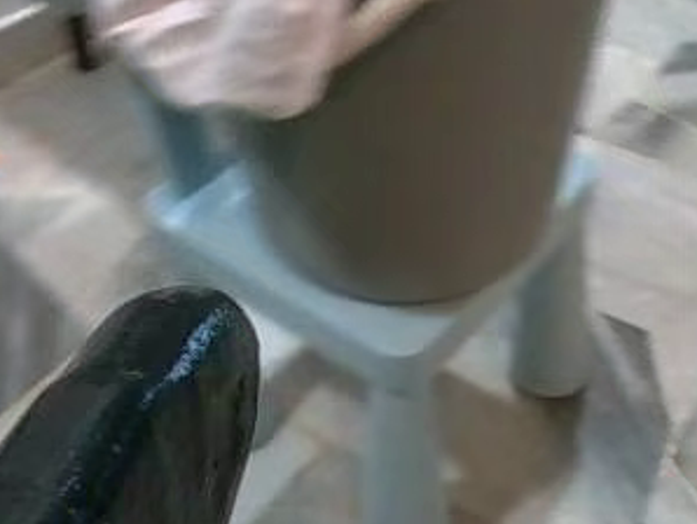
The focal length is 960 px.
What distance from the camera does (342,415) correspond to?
0.99 metres

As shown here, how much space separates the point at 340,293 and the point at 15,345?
50.5 centimetres

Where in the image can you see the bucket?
(429, 104)

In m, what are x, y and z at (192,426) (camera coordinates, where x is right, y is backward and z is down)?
(-0.013, -0.082, 0.014)

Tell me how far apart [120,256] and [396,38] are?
28.73 inches

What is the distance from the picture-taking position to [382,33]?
19.83 inches

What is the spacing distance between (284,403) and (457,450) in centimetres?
18.8

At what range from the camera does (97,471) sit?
68 mm

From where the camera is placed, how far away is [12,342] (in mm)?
1073

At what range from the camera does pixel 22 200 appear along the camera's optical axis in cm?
125.1

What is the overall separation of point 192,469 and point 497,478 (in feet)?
2.87

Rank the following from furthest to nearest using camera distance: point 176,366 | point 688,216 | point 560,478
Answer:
point 688,216 > point 560,478 > point 176,366

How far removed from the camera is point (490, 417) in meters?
0.97

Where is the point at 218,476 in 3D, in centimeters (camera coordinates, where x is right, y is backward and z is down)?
(-1.2, -9.2, 2.0)

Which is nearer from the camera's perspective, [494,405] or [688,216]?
[494,405]

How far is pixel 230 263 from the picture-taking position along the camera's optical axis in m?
0.74

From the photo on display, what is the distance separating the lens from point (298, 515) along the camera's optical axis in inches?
35.90
